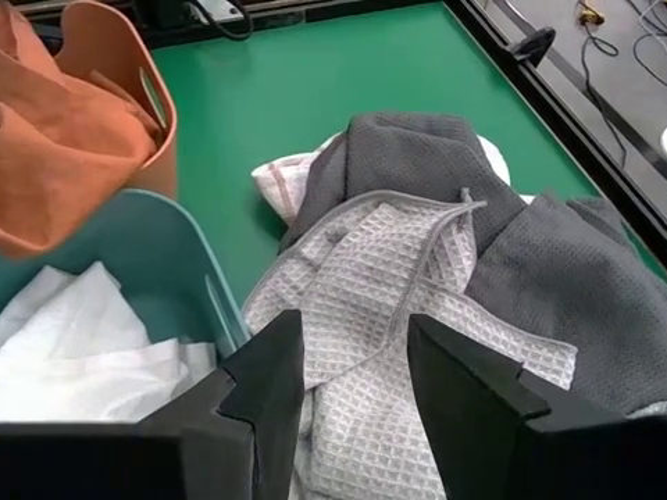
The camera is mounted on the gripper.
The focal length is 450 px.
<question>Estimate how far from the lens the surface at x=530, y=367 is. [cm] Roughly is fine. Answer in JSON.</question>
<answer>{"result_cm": 31}</answer>
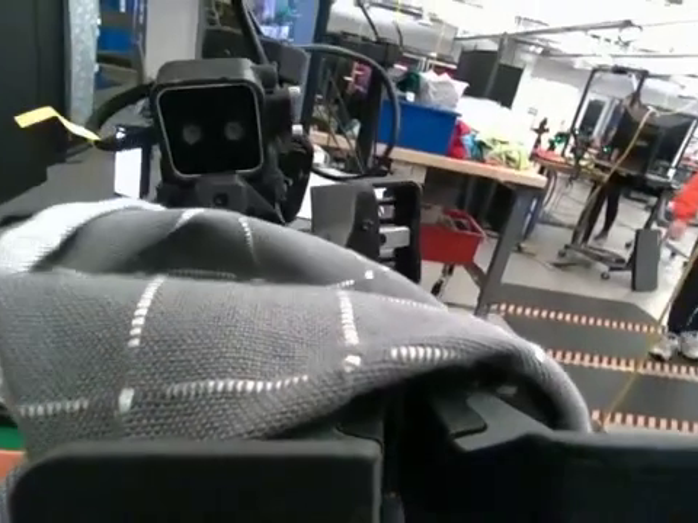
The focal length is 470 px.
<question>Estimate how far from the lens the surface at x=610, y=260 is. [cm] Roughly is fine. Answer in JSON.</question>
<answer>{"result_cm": 463}</answer>
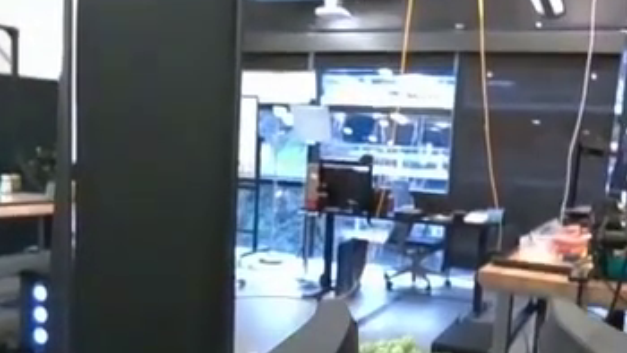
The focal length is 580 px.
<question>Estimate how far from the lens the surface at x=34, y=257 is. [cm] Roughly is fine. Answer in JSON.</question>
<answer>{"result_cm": 335}</answer>
